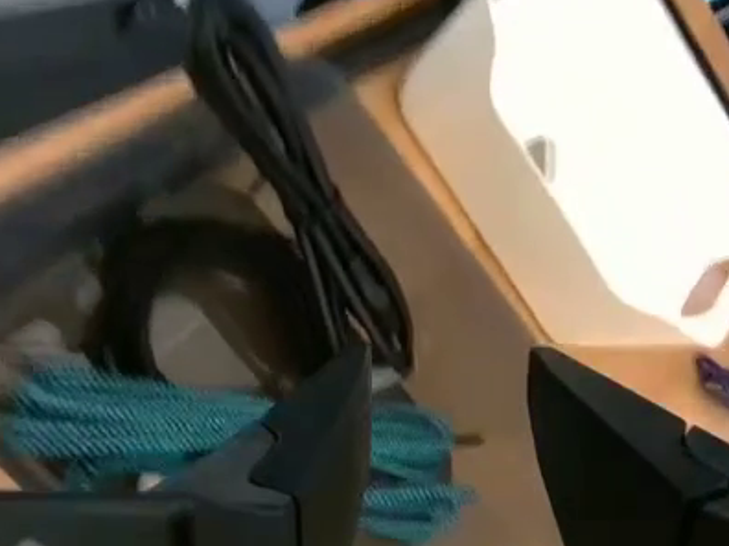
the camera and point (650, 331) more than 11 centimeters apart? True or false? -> true
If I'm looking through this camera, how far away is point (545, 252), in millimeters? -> 289 millimeters
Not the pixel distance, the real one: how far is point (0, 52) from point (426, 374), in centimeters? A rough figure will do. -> 21 centimeters
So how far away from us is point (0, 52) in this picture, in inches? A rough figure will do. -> 8 inches
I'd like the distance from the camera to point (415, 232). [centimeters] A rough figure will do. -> 30 centimeters
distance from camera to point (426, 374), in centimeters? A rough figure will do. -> 28 centimeters
